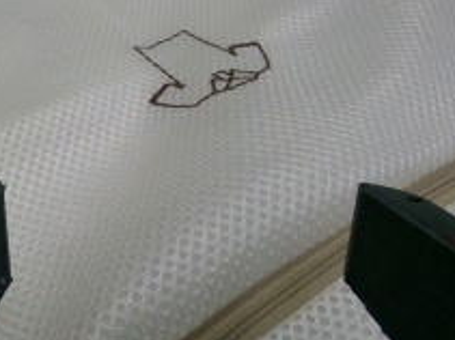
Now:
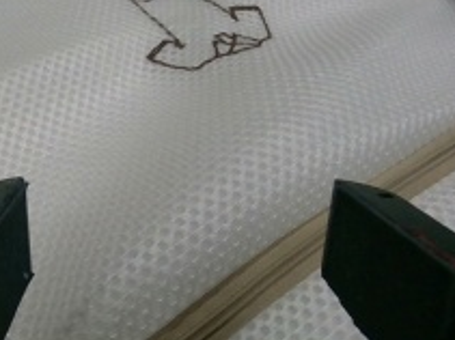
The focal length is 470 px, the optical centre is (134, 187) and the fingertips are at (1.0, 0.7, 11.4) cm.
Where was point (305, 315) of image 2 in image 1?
[310, 334]
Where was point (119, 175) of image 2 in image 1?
[121, 215]
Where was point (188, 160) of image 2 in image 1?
[187, 199]
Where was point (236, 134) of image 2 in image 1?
[234, 168]
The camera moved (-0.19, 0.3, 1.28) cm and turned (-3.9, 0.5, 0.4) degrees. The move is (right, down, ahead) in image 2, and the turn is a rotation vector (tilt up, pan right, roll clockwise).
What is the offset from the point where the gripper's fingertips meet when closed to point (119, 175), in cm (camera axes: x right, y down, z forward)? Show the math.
Match in image 1: (121, 215)
Lens distortion: small
Without the rotation = (121, 215) rotated by (3.9, -0.5, -0.4) degrees = (117, 183)
Disparity in y = 183 - 175 = 8 px, too small to triangulate
Depth by eye: about 16.2 cm
Right of the camera = (x - centre x) * depth / focal length = (119 - 134) * 16.2 / 470 = -0.5 cm
Down from the camera = (y - centre y) * depth / focal length = (175 - 187) * 16.2 / 470 = -0.4 cm
From the fingertips = (right, down, depth) - fingertips = (-0.5, -0.4, 16.2) - (1.0, 0.7, 11.4) = (-1.5, -1.1, 4.8) cm
If I closed now, would that point be between the fingertips? no
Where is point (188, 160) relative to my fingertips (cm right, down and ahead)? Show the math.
Match in image 1: (187, 199)
Lens distortion: small
Without the rotation = (187, 199) rotated by (3.9, -0.5, -0.4) degrees = (183, 167)
Disparity in y = 167 - 160 = 7 px, too small to triangulate
Depth by eye: about 15.8 cm
Right of the camera = (x - centre x) * depth / focal length = (188 - 134) * 15.8 / 470 = 1.8 cm
Down from the camera = (y - centre y) * depth / focal length = (160 - 187) * 15.8 / 470 = -0.9 cm
From the fingertips = (right, down, depth) - fingertips = (1.8, -0.9, 15.8) - (1.0, 0.7, 11.4) = (0.8, -1.6, 4.4) cm
If I closed now, would that point be between the fingertips? no
